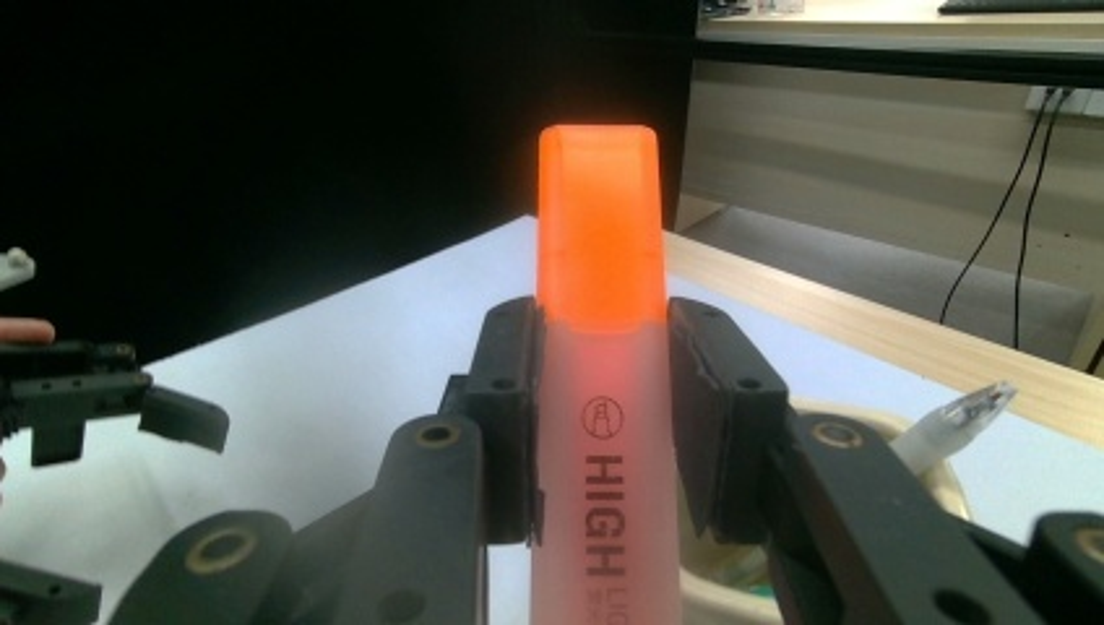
How far away from the viewer does the pen seen at (956, 423) sit? Use a full sentence.
Answer:
Along the camera's viewing axis, the pen seen at (956, 423) is 147 mm out.
How far away from the viewer does the bright orange cap sit? Use a full sentence.
Answer:
Along the camera's viewing axis, the bright orange cap is 85 mm out.
How far away from the viewer does the orange highlighter sit? Use a full sentence.
Answer:
Along the camera's viewing axis, the orange highlighter is 75 mm out.
To pick up the bright orange cap, how wide is it across? Use a full sentence.
Answer:
The bright orange cap has a width of 19 mm.
